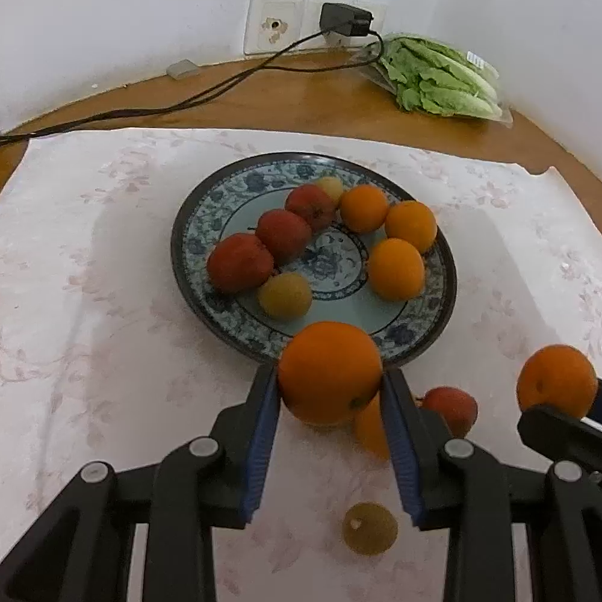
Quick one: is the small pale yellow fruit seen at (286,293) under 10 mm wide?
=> No.
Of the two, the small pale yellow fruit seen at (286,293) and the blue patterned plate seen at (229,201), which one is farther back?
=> The blue patterned plate.
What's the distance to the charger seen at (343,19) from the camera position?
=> Approx. 414 mm.
